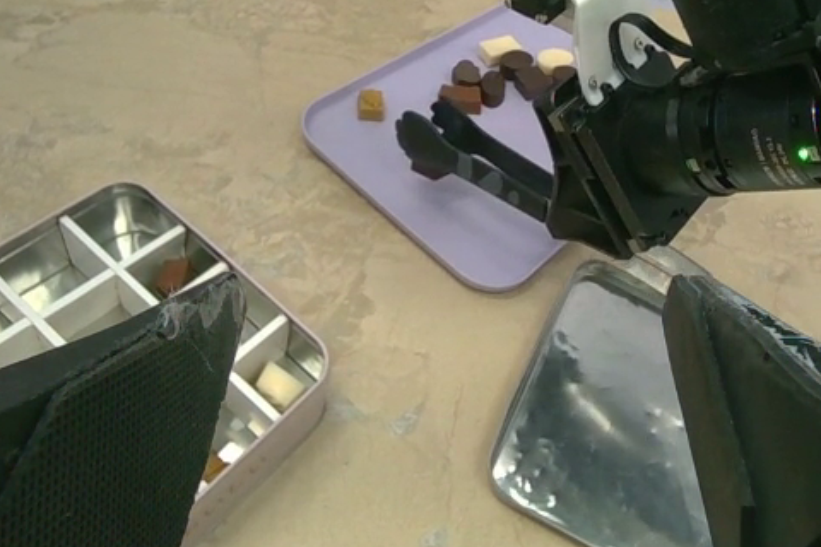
Operator: In relation to the lilac tray at (479, 236), is the compartmented silver tin at (62, 282) right or left in the image?
Robot: Left
Operator: If the gripper moves 10 cm forward, will its fingertips overshoot the compartmented silver tin at (62, 282)? Reply YES or NO.
Robot: NO
Operator: Would a 20 cm forward shift leave the gripper's fingertips short of the lilac tray at (479, 236)? Reply YES or NO.
Robot: YES
